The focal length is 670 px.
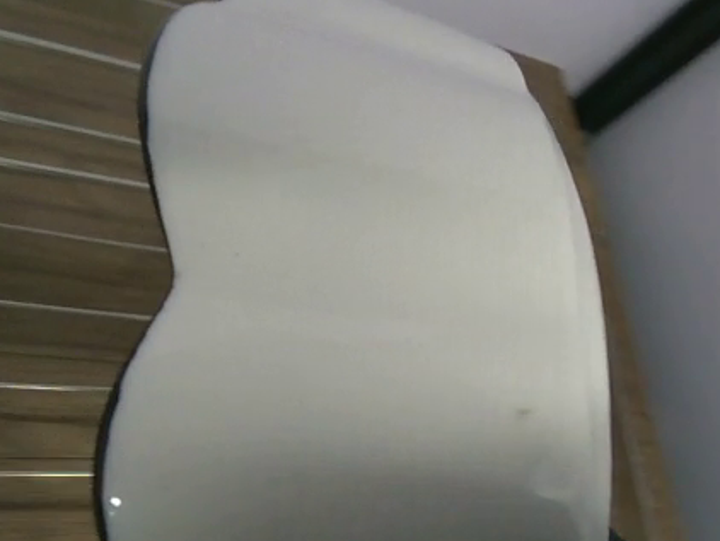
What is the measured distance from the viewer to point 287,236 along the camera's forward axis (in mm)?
61

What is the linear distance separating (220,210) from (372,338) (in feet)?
0.06

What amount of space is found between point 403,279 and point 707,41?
48.6 centimetres

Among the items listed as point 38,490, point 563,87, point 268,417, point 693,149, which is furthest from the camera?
point 563,87

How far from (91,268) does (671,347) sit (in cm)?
38.3

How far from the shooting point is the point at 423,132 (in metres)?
0.07

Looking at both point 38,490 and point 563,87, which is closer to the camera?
point 38,490

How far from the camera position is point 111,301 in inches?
11.11

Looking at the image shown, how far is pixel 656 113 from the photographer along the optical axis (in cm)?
50.2

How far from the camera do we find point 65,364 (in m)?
0.26

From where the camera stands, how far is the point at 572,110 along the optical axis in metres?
0.50

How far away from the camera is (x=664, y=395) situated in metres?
0.46

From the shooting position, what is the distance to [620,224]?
517 millimetres

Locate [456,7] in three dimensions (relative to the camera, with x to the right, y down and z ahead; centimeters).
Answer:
(6.5, -17.4, 44.9)

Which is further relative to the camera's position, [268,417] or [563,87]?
[563,87]

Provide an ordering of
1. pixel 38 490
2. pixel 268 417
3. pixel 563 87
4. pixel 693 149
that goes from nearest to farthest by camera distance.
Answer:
pixel 268 417 → pixel 38 490 → pixel 693 149 → pixel 563 87

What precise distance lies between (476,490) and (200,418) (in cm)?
2.5

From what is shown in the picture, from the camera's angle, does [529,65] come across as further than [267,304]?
Yes

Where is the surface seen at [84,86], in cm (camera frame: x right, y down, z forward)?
(-12.8, -8.6, 31.9)

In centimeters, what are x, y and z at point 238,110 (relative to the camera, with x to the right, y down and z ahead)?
(-1.2, -1.5, 6.5)

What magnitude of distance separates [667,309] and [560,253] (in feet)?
1.47

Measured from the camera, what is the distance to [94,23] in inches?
13.24
